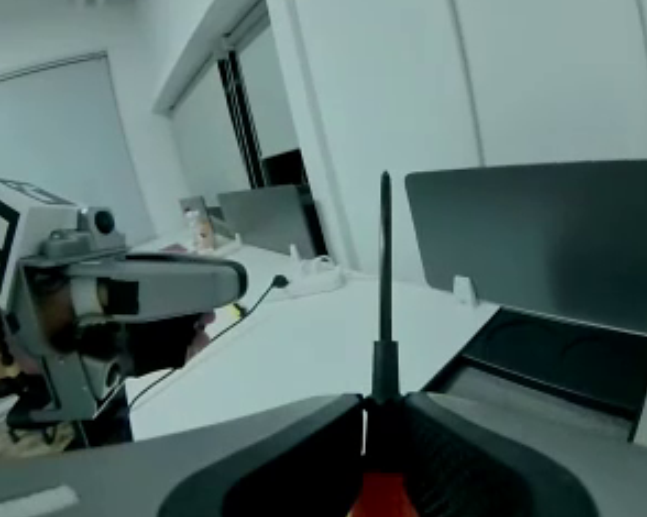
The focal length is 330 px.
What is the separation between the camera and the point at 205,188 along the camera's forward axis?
7.919 feet

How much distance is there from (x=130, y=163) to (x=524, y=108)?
2884 millimetres

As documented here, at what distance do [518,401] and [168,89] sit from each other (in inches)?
100.30

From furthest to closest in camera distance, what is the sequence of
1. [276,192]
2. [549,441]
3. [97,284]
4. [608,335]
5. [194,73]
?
[194,73] > [276,192] > [608,335] > [97,284] > [549,441]

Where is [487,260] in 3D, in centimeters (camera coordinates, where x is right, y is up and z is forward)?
(26.7, -0.6, 50.1)

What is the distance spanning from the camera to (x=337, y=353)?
0.57m

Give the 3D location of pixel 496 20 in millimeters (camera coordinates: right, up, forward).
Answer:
(273, 395, 420)

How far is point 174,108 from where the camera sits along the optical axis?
2.42 meters

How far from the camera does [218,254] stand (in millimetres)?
1515

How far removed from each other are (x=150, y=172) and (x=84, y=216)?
9.211 ft

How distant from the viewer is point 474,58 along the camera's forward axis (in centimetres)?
48.3

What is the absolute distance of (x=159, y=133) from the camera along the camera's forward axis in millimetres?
2611

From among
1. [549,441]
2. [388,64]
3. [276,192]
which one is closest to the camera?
[549,441]

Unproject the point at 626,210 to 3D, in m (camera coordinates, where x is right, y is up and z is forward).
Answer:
(0.354, 0.053, 0.290)

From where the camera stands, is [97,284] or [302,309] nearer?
[97,284]

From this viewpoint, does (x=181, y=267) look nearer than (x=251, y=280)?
Yes

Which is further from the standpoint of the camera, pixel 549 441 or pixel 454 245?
pixel 454 245

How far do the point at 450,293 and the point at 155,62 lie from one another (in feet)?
8.65

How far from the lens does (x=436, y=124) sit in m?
0.60

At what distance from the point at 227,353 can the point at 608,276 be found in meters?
0.68

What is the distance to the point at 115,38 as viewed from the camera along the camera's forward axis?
89.35 inches

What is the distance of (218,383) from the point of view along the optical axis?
584mm
